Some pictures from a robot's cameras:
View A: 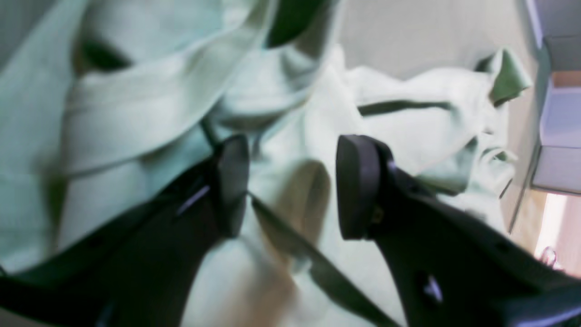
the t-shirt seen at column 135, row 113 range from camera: 9.8 centimeters
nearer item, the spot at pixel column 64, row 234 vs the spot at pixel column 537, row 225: The spot at pixel column 64, row 234
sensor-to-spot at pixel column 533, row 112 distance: 46.7 centimeters
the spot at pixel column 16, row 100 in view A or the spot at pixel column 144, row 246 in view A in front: The spot at pixel column 144, row 246 in view A
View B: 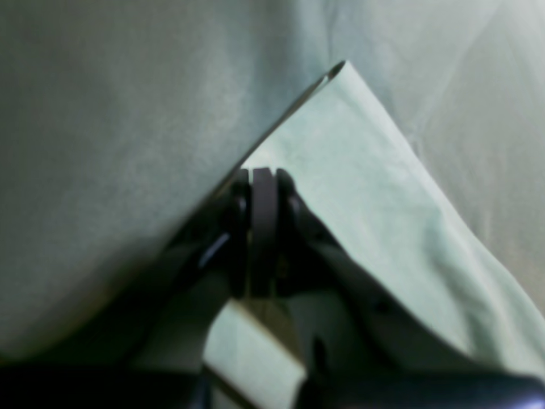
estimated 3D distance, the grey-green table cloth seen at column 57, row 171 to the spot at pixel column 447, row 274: 24.5 centimeters
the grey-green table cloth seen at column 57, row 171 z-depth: 13.7 centimeters
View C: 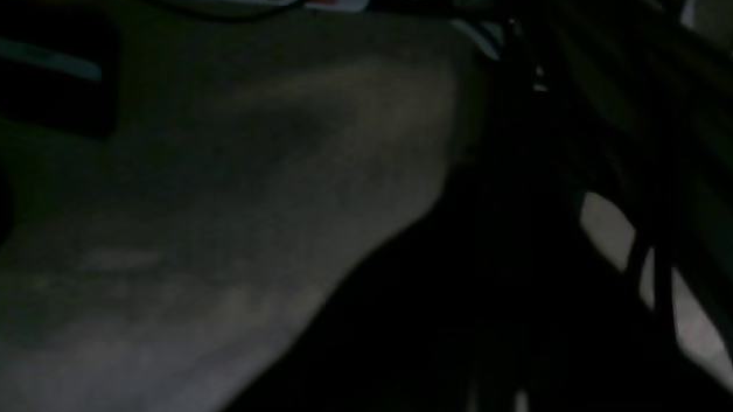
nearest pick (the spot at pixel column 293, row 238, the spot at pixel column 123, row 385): The spot at pixel column 293, row 238
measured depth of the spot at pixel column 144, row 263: 84.6 centimeters
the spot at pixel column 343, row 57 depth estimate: 70.1 centimeters
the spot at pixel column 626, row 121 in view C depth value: 26.4 centimeters
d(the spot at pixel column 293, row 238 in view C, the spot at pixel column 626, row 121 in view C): 58.1 centimeters
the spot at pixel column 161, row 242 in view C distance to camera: 82.9 centimeters
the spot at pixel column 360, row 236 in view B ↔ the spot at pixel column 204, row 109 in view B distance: 12.1 centimeters
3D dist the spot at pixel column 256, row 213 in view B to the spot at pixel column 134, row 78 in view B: 10.8 centimeters
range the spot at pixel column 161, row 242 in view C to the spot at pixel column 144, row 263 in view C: 4.1 centimeters
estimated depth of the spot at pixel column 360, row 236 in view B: 19.7 centimeters
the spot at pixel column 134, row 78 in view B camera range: 15.3 centimeters
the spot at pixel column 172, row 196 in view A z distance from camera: 7.5 centimeters
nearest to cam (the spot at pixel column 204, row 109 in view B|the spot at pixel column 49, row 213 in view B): The spot at pixel column 49, row 213 in view B
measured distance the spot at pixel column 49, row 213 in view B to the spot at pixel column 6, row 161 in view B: 2.8 centimeters
